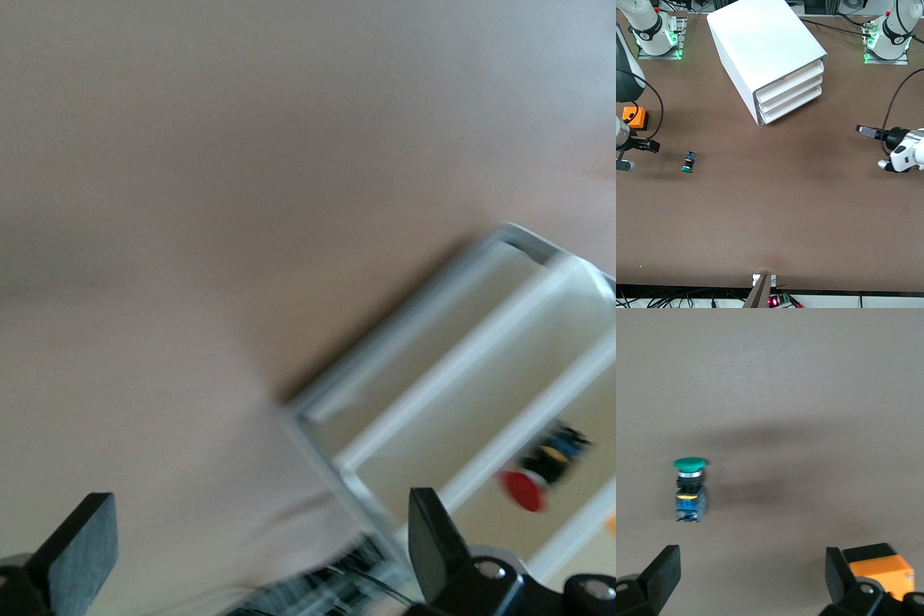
camera depth of the red-capped button located at 536,476 (centimeters) = 41.0
the red-capped button located at 536,476 left-right relation to gripper = right
